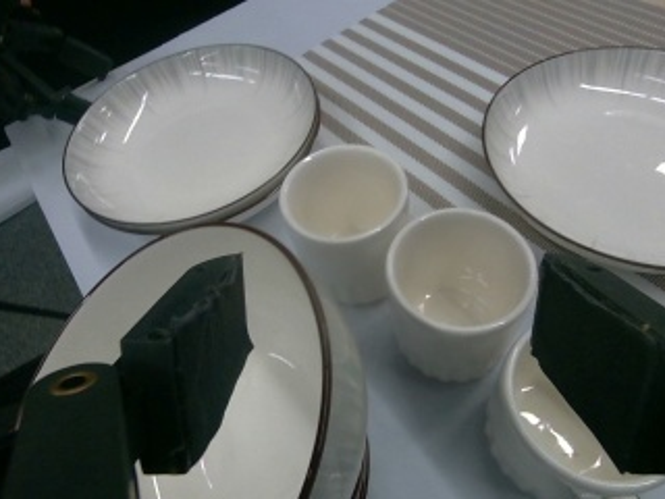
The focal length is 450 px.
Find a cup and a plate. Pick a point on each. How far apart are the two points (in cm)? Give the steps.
Cup: pixel (343, 186), depth ≈ 25.0 cm
Plate: pixel (639, 140), depth ≈ 29.8 cm
Difference across the image ≈ 19.9 cm
Depth difference = 29.8 - 25.0 = 4.8 cm
Total distance = sqrt(difference across the image^2 + depth difference^2) = sqrt(19.9^2 + 4.8^2) = 20.5 cm
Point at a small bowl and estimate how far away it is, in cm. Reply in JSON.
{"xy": [545, 450], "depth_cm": 15.1}
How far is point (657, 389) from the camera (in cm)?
6.7
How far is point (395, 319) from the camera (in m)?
0.207
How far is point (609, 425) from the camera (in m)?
0.075
